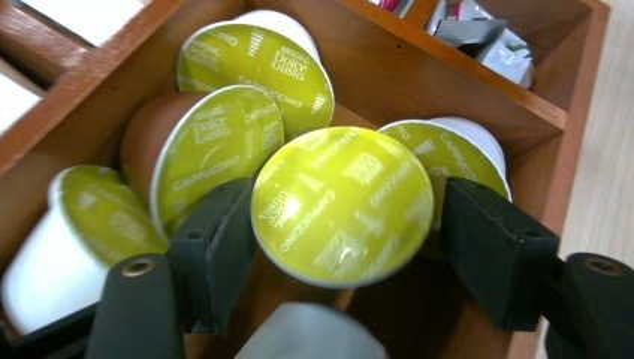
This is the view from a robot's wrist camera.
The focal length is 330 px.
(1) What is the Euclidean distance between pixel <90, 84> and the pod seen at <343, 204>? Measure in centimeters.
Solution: 7.0
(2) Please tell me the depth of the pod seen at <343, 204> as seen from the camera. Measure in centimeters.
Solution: 7.8
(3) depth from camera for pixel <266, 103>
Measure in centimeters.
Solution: 10.2
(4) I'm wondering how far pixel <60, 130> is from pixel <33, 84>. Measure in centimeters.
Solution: 3.3
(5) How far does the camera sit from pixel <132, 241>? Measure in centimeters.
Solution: 8.0
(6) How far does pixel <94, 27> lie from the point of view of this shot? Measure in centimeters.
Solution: 9.7
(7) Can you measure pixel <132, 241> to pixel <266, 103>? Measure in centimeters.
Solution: 5.4
